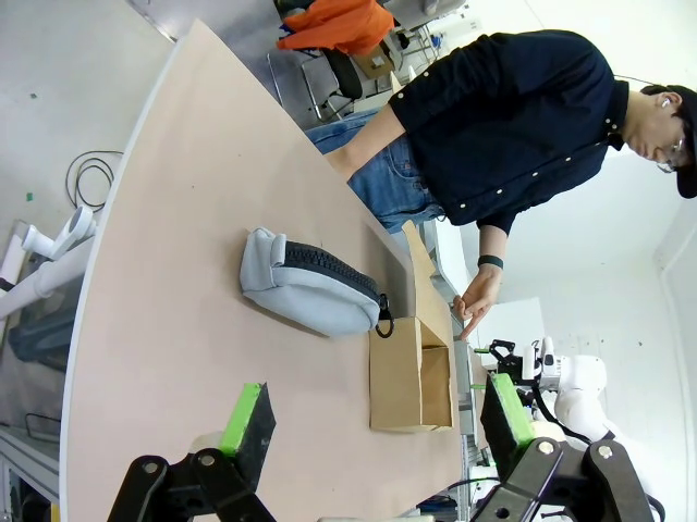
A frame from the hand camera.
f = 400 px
measured depth of point <646, 219>: 101.6 inches.
point <131, 396> z-depth: 10.0 inches.
farthest of point <411, 506> and point <350, 406>: Point <411, 506>.
point <216, 241> depth from viewpoint: 14.9 inches.
dist point <411, 506> to point <216, 241>: 25.5 inches.
point <649, 405> compared to point <297, 281>, nearer: Point <297, 281>.
